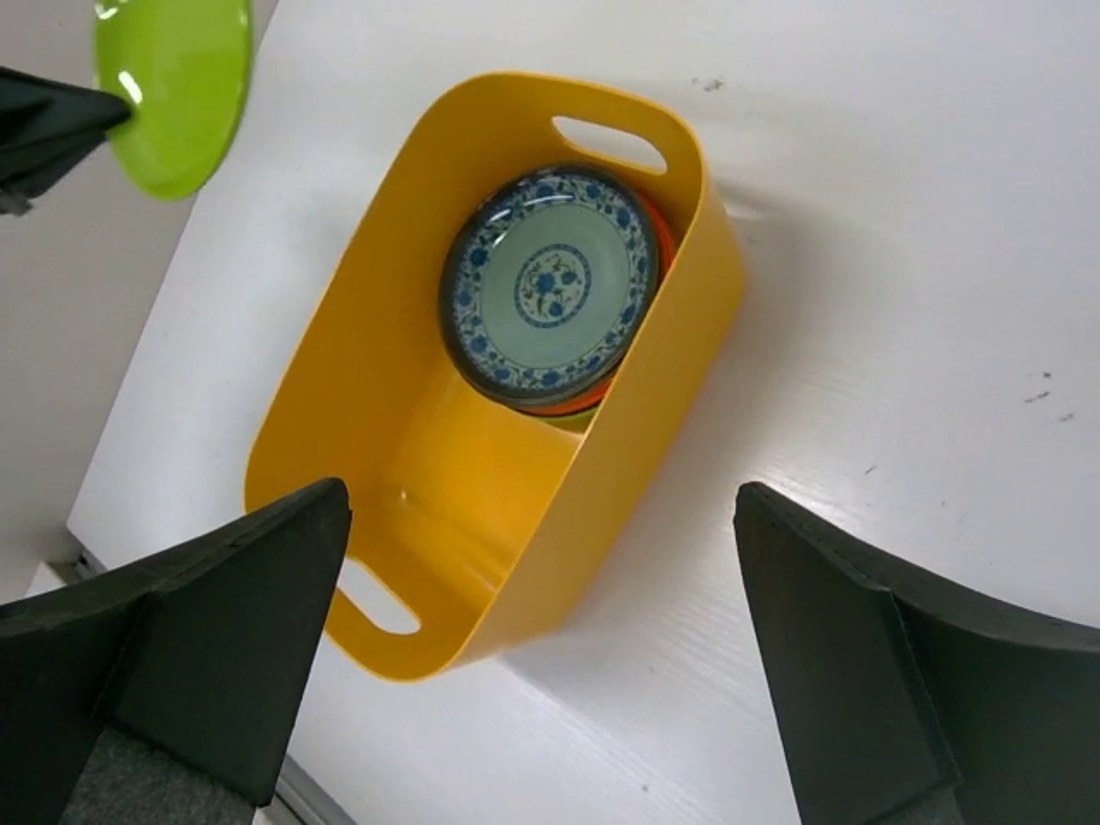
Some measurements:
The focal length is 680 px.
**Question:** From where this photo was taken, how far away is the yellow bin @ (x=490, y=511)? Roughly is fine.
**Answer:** 451 mm

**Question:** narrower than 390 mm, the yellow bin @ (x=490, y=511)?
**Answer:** yes

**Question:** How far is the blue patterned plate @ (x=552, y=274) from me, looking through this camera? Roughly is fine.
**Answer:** 417 mm

